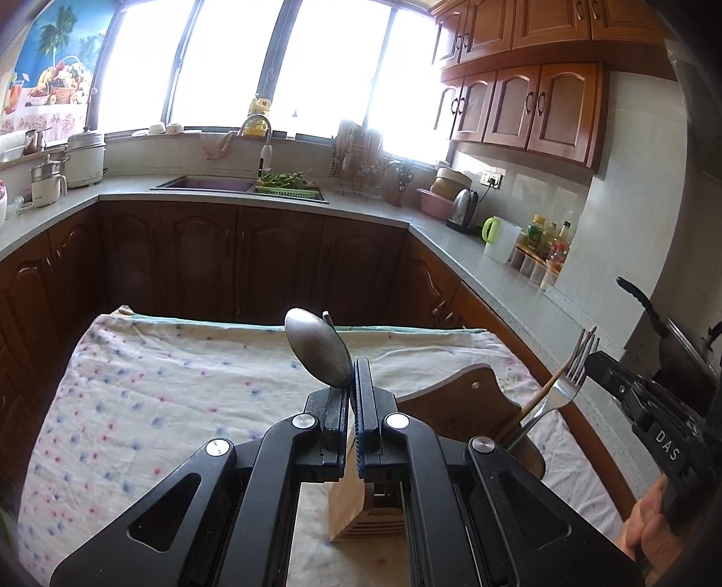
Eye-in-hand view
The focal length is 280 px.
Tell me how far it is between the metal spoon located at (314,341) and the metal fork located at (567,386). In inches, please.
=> 8.0 in
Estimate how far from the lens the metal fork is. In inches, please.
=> 6.3 in
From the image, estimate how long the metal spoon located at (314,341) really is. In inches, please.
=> 1.3 in
